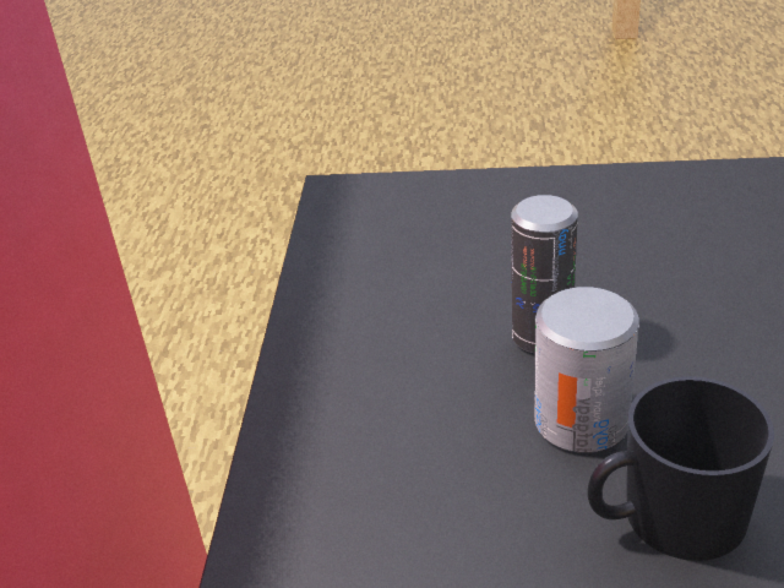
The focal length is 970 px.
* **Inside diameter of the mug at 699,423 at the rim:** 3.4 inches
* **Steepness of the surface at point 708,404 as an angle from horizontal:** 87°
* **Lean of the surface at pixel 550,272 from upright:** 0°
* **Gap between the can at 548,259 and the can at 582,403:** 1.8 inches
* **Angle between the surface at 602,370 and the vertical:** 0°
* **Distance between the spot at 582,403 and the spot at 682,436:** 3.0 inches
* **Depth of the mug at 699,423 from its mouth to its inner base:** 3.3 inches
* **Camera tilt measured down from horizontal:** 36°
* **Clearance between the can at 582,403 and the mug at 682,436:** 1.2 inches
